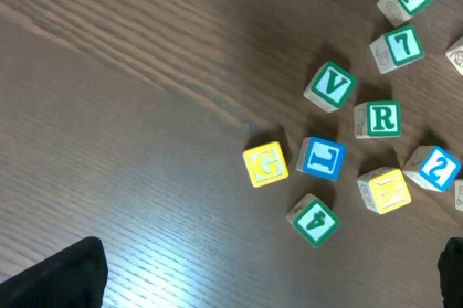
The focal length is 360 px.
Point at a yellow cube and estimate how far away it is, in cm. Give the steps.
Position in the image: (263, 158)
Edges: (260, 146), (271, 182)
Apparent size = √((271 - 260)² + (182 - 146)²) = 38 px
Real size ≈ 3.1 cm
Depth = focal length · real size / apparent size = 360 · 3.1 / 38 = 29.4 cm
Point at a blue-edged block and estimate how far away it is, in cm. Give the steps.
Position in the image: (323, 154)
Edges: (299, 152), (341, 163)
Apparent size = √((341 - 299)² + (163 - 152)²) = 43 px
Real size ≈ 3.5 cm
Depth = focal length · real size / apparent size = 360 · 3.5 / 43 = 29.3 cm
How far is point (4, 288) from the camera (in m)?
0.066
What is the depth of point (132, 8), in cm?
31.0
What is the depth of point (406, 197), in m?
0.298
